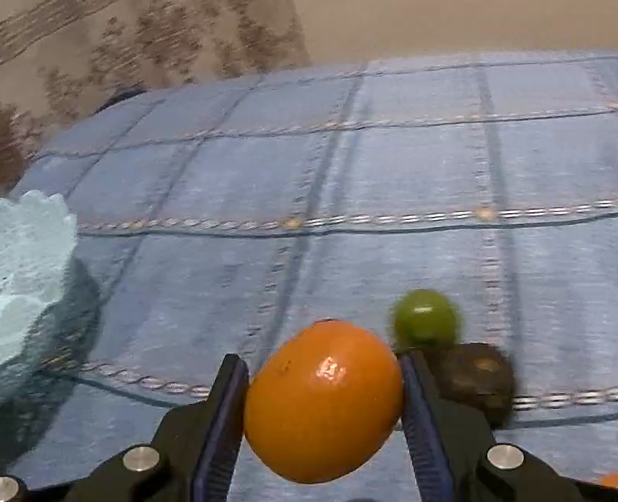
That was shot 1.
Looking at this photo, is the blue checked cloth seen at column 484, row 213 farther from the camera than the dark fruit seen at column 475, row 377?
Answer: yes
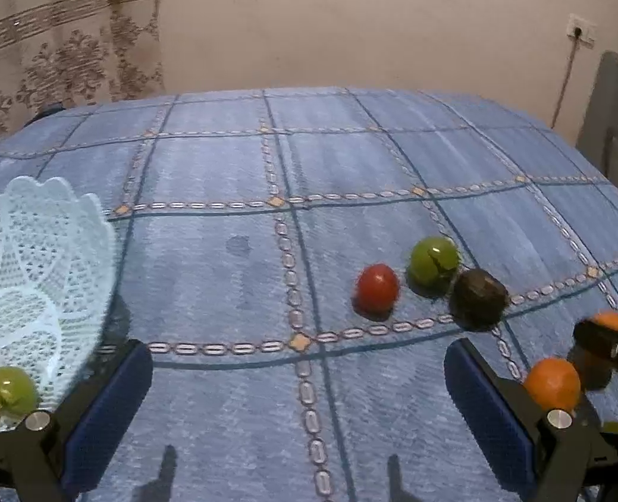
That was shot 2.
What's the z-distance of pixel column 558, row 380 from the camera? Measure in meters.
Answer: 0.151
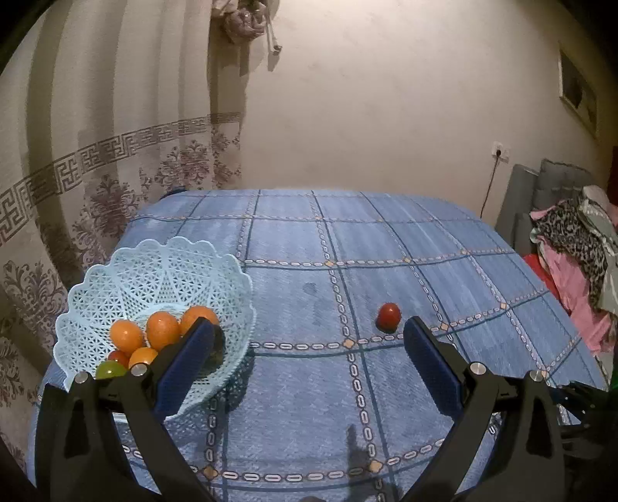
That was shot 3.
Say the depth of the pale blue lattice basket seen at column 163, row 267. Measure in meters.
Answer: 0.253
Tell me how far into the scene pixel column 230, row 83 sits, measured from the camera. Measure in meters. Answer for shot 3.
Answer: 0.845
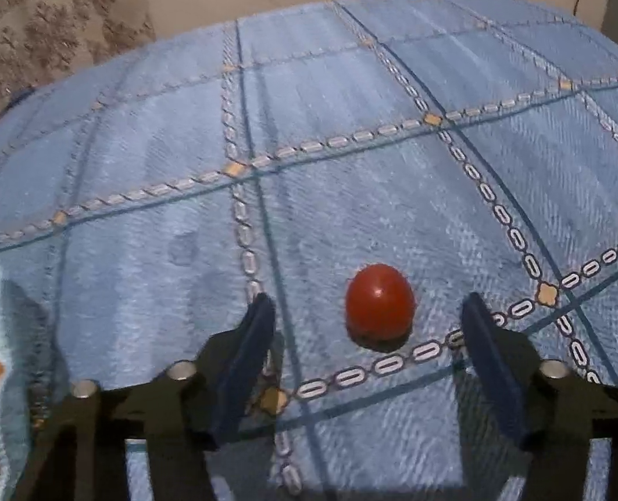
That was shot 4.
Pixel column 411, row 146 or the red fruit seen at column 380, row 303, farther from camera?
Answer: pixel column 411, row 146
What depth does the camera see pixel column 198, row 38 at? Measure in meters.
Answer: 0.345
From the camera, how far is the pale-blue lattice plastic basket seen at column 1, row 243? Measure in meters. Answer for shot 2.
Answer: 0.202
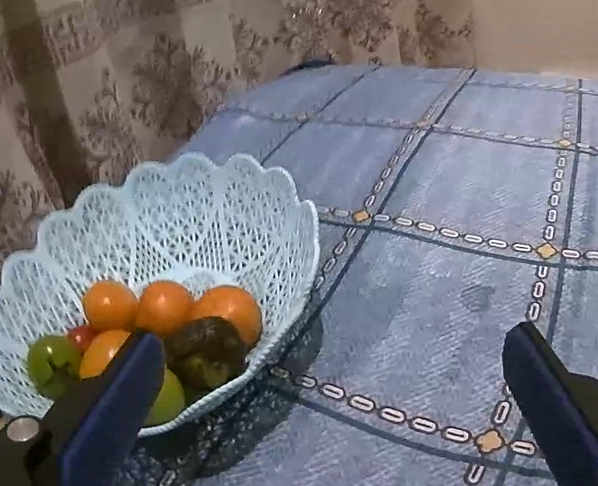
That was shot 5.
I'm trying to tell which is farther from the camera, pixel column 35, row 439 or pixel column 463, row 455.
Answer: pixel column 463, row 455
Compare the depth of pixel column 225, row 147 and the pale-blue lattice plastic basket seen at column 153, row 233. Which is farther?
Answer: pixel column 225, row 147
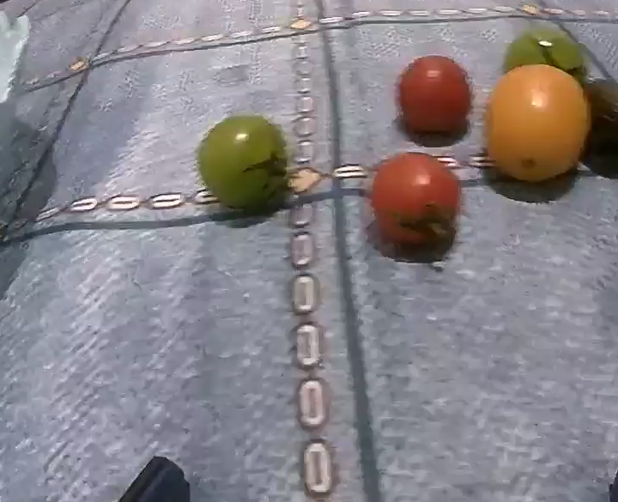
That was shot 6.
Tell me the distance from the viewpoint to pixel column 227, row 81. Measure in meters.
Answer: 0.234
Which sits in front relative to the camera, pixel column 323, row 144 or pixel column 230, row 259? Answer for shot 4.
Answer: pixel column 230, row 259
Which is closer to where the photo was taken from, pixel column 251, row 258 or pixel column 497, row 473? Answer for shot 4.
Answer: pixel column 497, row 473
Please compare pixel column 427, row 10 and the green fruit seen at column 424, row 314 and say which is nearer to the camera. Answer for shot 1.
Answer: green fruit seen at column 424, row 314
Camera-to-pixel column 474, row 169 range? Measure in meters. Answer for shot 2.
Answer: 0.351
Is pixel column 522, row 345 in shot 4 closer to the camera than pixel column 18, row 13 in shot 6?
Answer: yes
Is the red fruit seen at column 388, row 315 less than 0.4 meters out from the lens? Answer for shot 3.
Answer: yes
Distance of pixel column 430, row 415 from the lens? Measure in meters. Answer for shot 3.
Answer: 0.160
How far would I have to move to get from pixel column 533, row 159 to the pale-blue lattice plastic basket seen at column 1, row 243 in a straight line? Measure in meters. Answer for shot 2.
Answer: 0.542
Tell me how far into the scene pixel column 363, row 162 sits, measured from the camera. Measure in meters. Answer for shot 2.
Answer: 0.348
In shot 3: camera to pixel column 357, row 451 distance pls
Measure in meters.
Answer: 0.139
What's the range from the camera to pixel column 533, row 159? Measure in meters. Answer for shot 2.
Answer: 0.374
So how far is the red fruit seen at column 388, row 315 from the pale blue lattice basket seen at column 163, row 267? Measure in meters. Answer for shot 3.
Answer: 0.270
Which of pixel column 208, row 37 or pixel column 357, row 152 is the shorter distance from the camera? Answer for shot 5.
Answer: pixel column 357, row 152
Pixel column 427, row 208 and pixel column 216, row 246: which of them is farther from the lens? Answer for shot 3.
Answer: pixel column 427, row 208
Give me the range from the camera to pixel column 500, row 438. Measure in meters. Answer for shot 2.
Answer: 0.072
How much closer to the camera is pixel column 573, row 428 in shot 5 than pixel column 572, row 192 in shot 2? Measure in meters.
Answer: 0.259
